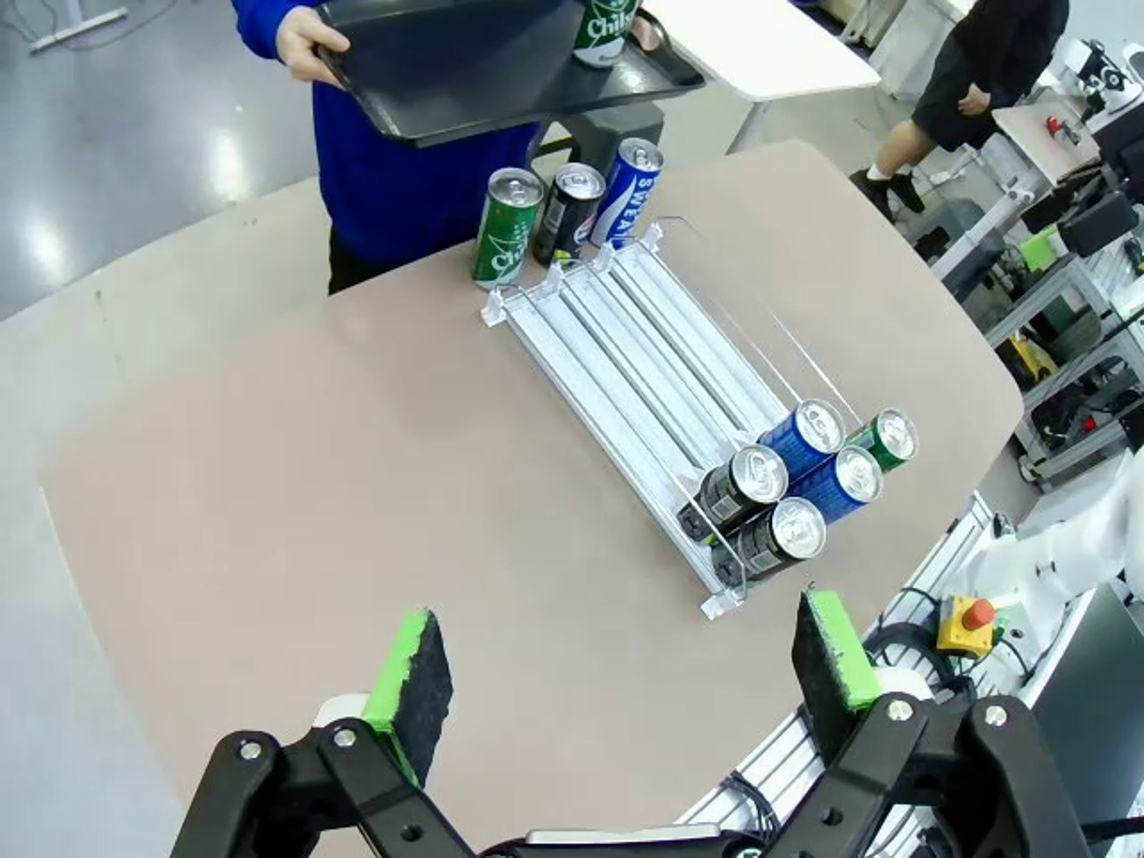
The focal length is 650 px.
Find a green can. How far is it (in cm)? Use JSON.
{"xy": [513, 195], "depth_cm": 56.2}
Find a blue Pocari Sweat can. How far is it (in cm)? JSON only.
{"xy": [844, 483], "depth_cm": 51.0}
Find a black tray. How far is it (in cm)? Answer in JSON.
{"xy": [438, 70], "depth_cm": 55.9}
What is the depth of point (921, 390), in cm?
80.0
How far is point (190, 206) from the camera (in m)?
1.624
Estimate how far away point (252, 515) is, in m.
0.510
